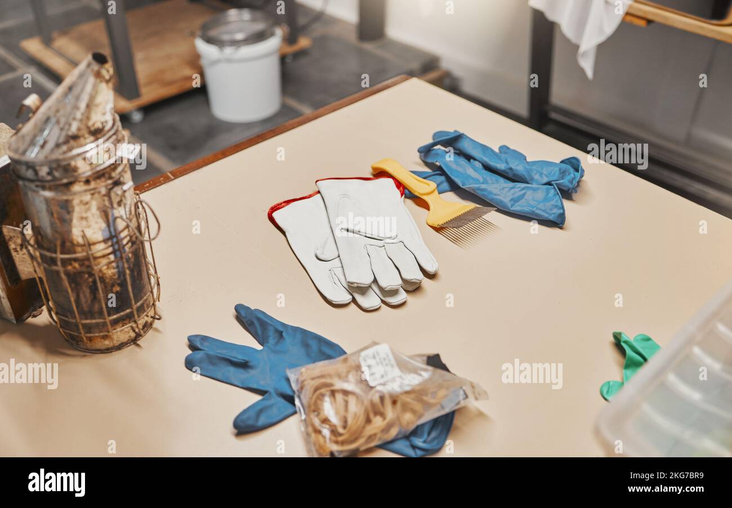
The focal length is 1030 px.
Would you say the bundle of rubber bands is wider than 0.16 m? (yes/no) no
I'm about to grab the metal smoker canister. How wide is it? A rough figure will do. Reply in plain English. Something like 0.11 m.
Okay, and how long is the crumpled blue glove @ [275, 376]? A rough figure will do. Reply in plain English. around 0.27 m
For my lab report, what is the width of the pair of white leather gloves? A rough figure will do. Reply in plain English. The pair of white leather gloves: about 0.17 m.
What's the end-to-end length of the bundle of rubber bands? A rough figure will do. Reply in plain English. Best guess, 0.17 m.
